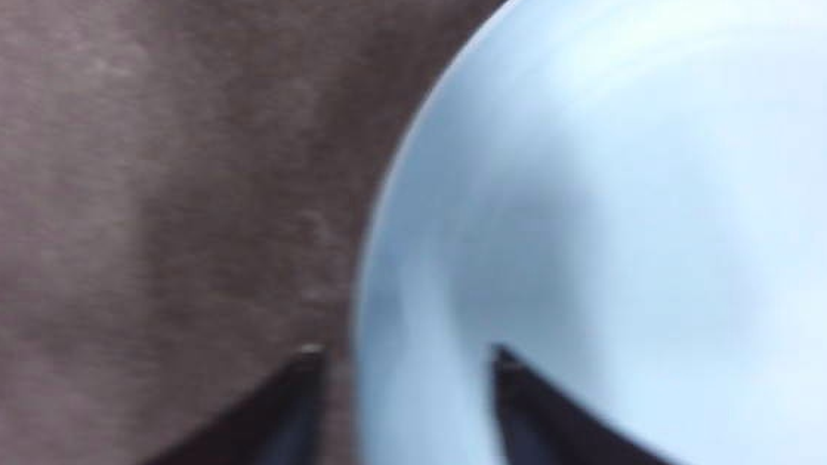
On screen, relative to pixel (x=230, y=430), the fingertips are higher.
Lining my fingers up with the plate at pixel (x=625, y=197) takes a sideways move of 5.2 centimeters to the right.
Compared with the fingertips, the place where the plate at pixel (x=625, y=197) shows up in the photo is higher.
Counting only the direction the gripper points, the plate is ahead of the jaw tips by 3.8 centimeters.
